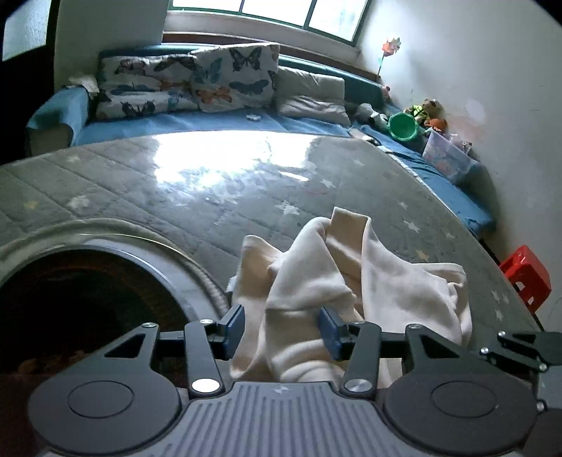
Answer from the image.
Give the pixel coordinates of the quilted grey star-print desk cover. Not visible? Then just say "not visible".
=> (175, 197)
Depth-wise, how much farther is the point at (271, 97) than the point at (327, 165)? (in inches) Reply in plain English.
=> The front-to-back separation from the point at (327, 165) back to the point at (271, 97) is 43.4 inches.
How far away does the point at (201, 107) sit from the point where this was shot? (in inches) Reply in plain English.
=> The point at (201, 107) has a depth from the camera of 53.1 inches.
